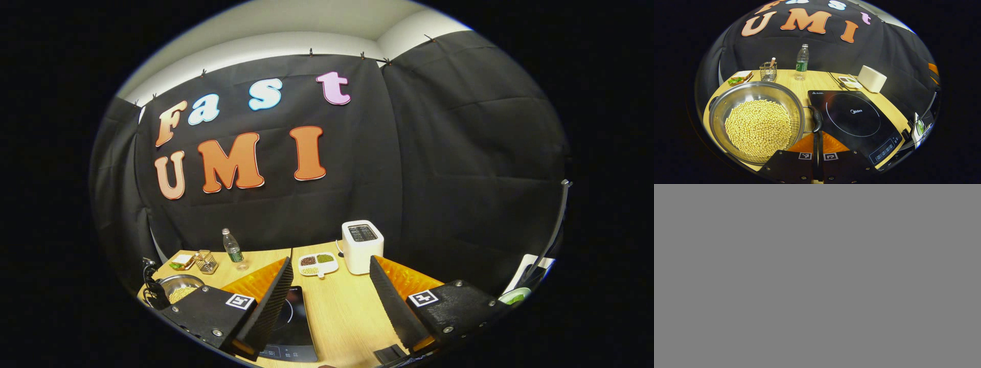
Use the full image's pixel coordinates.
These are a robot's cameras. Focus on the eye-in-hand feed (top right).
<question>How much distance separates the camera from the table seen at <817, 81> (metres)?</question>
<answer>The camera is 0.49 metres from the table seen at <817, 81>.</answer>
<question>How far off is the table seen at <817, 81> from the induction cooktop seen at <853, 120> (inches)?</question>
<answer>It's about 14 inches.</answer>
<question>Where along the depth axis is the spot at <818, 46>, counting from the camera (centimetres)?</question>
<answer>The camera is 58 centimetres from the spot at <818, 46>.</answer>
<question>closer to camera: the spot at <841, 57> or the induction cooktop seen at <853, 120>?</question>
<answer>The induction cooktop seen at <853, 120> is the nearer one.</answer>
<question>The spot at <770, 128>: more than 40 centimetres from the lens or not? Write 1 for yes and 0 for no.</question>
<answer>0</answer>
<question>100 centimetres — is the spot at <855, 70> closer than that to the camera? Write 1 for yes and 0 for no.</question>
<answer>1</answer>
